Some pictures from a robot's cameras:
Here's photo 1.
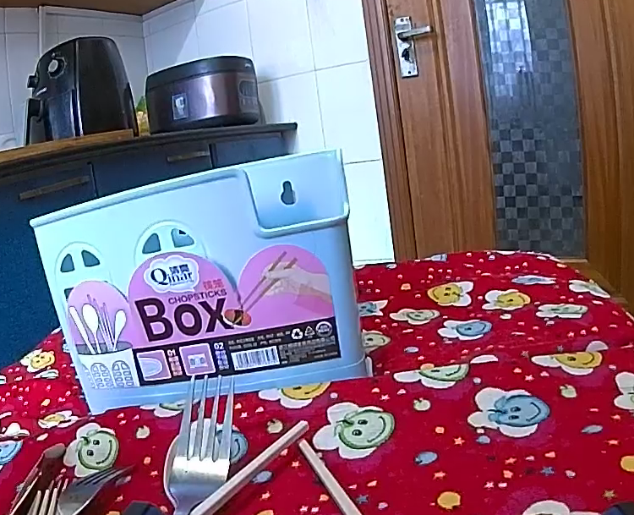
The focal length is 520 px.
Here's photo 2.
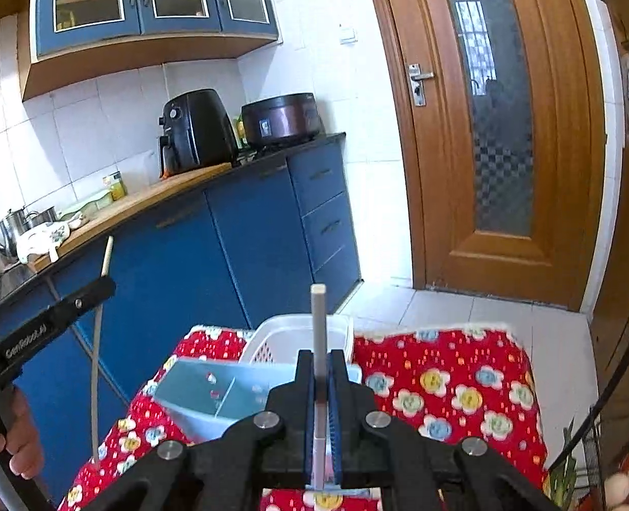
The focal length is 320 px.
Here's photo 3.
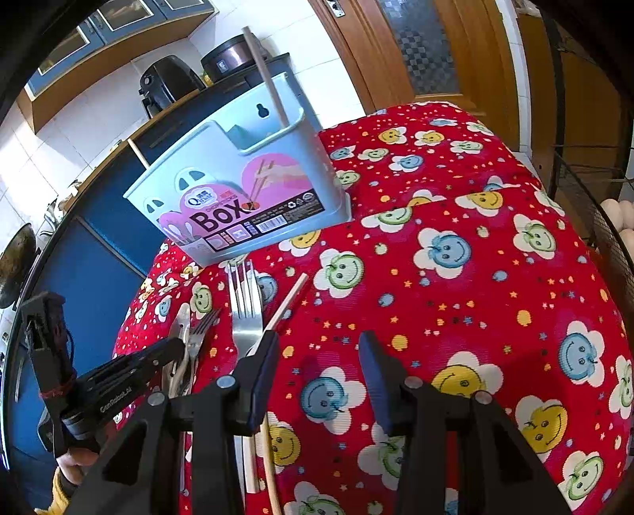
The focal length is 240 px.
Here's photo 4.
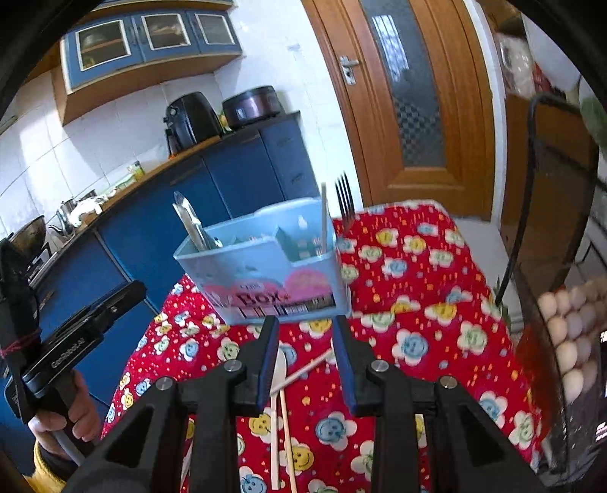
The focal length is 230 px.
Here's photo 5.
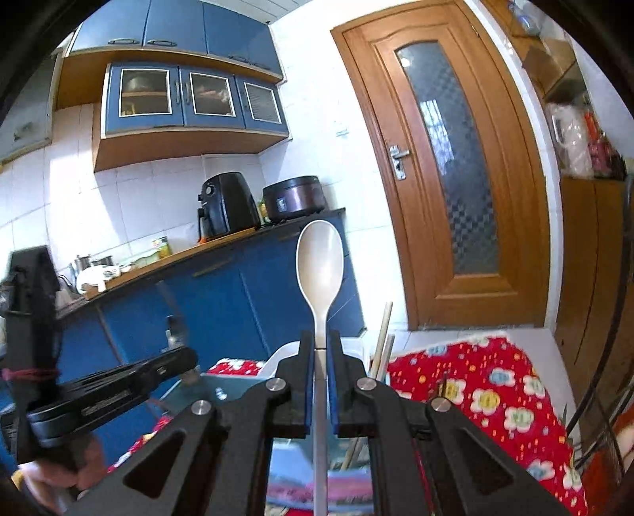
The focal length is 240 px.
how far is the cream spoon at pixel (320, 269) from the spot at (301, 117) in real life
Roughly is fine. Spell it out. One hundred forty-eight centimetres
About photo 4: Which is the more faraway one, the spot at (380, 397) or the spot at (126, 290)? The spot at (126, 290)
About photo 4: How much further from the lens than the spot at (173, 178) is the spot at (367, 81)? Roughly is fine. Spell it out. Twenty-eight centimetres
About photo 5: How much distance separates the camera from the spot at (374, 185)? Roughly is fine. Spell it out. One hundred twenty-two centimetres
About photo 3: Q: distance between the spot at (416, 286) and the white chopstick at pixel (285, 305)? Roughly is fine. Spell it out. Nine centimetres
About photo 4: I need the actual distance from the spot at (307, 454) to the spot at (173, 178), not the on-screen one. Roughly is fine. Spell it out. Eighty centimetres
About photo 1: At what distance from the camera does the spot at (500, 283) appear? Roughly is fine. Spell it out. Forty-two centimetres
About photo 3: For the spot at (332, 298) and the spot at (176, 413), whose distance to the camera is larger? The spot at (332, 298)
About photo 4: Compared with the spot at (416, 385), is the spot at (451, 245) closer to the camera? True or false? False
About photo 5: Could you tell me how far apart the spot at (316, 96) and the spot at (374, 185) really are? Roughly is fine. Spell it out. Sixty-seven centimetres
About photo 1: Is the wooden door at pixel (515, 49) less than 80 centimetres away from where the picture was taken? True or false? False
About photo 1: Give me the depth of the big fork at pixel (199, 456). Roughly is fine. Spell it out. Twenty-one centimetres
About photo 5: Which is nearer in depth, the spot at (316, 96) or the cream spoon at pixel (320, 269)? The cream spoon at pixel (320, 269)
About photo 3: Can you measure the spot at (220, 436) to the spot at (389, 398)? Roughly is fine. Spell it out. Five centimetres
